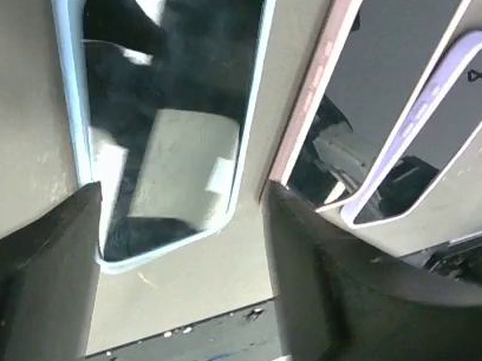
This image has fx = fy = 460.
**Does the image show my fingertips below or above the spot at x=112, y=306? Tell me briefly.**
The fingertips appear above the spot at x=112, y=306 in the image.

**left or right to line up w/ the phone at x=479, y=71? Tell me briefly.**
Hmm, right.

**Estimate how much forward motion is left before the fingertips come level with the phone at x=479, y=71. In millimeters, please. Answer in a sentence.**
I'd say 119 mm.

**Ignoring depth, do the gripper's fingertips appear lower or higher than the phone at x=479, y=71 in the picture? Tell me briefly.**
The gripper's fingertips are lower in the picture.

